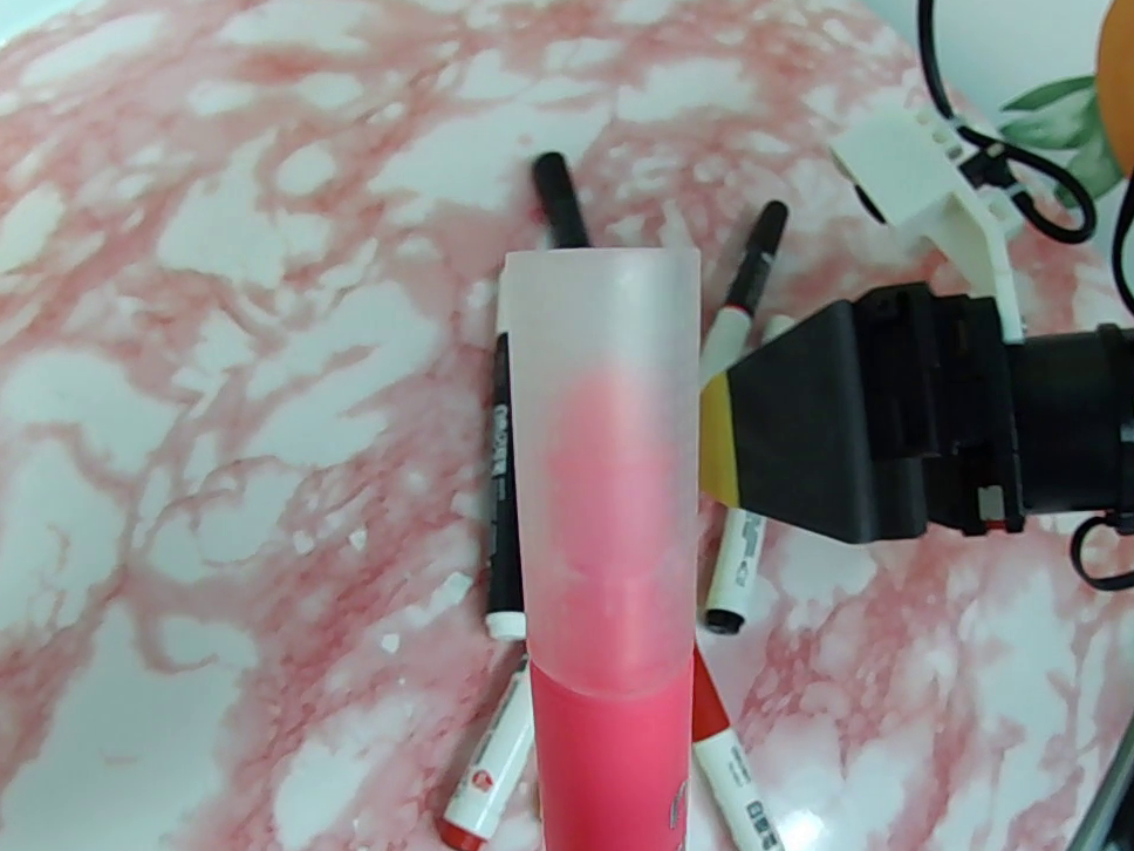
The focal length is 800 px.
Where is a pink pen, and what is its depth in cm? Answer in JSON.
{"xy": [606, 333], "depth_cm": 5.8}
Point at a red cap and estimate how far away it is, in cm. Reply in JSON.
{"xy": [455, 837], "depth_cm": 22.7}
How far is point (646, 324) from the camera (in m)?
0.058
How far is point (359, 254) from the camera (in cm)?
29.0
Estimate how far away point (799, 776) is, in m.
0.287
